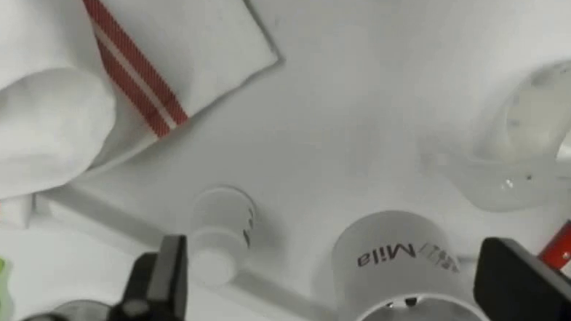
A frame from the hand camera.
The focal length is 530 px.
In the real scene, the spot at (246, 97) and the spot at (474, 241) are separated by 188 millimetres, point to point.
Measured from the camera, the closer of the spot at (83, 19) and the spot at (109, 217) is the spot at (83, 19).
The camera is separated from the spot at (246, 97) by 348 millimetres.
